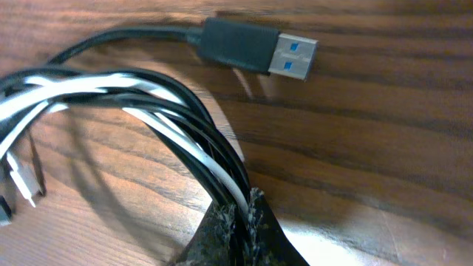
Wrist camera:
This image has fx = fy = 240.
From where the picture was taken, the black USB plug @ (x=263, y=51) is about 8cm away.
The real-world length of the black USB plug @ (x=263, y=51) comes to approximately 4cm.
